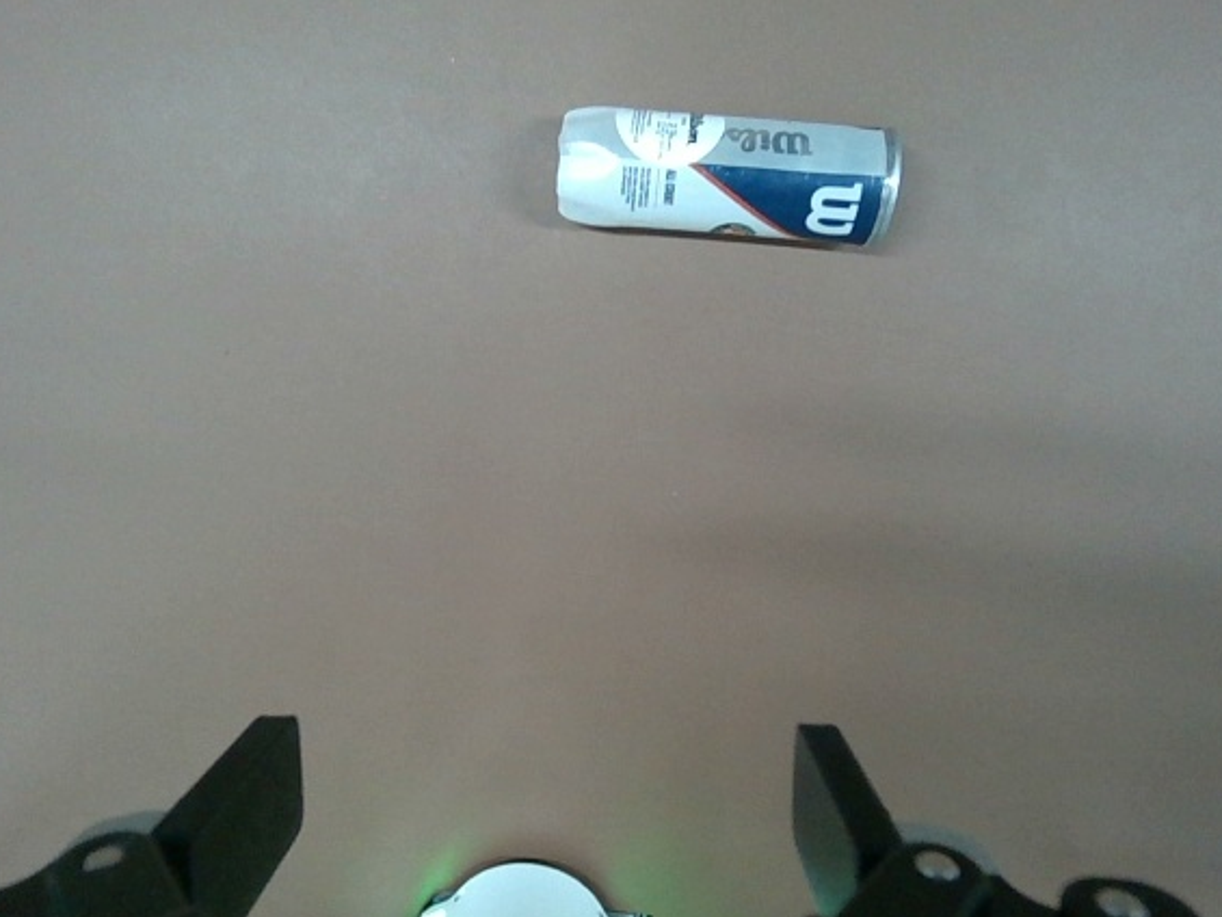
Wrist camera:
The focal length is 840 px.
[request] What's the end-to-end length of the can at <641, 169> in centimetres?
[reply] Along its longest axis, the can at <641, 169> measures 21.5 cm.
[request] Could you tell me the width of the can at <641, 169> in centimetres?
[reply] To grasp the can at <641, 169>, the gripper must open about 7.2 cm.
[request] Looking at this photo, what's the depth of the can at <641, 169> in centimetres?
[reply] Relative to the camera, the can at <641, 169> sits at a depth of 52.7 cm.
